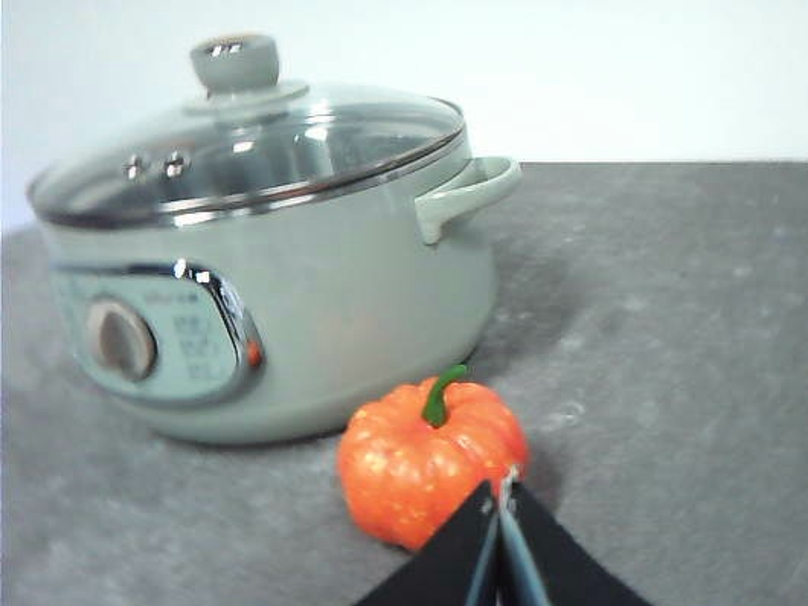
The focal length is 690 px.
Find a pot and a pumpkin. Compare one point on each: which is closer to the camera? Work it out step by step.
Pot: pixel (276, 292), depth ≈ 31.7 cm
Pumpkin: pixel (420, 466), depth ≈ 27.5 cm
Comparison: 27.5 < 31.7
Closer to the camera: pumpkin
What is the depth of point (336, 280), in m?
0.325
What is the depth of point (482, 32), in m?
0.771
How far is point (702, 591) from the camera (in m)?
0.265
